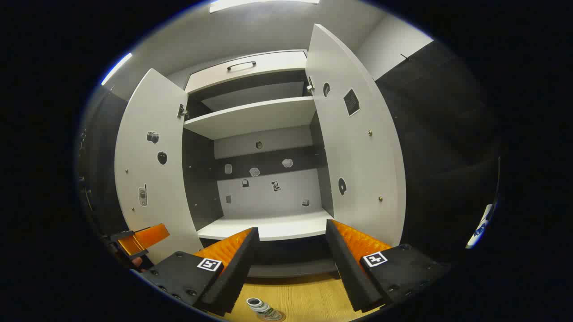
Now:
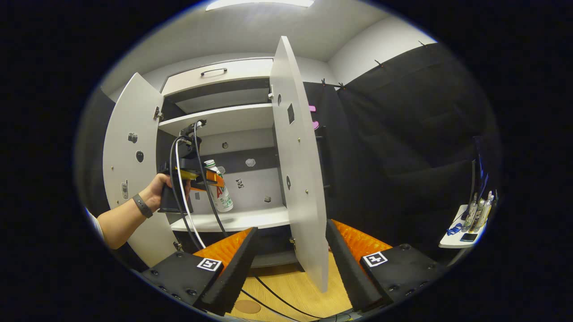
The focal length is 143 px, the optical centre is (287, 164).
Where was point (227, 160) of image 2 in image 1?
[261, 161]
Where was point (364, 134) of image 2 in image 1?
[402, 131]
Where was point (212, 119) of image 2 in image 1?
[245, 116]
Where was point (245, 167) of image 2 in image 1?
[282, 168]
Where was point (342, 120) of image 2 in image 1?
hidden
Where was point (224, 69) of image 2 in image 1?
[252, 63]
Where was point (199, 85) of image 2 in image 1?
[226, 80]
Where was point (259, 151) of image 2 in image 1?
[297, 150]
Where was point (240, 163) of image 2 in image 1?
[276, 164]
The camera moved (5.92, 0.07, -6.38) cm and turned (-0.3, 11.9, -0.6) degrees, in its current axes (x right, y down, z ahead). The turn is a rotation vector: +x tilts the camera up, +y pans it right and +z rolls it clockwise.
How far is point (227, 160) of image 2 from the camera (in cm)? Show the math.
Match in image 1: (261, 161)
Lens distortion: small
With the camera's turn undone = (261, 161) rotated by (0.3, -11.9, 0.6) degrees = (229, 160)
Parallax in x = 229 - 227 = 2 px, too small to triangulate
Estimated depth ≈ 80.1 cm
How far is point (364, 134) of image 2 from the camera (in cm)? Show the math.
Match in image 1: (402, 131)
Lens distortion: too large to triangulate
Estimated depth ≈ 105.3 cm
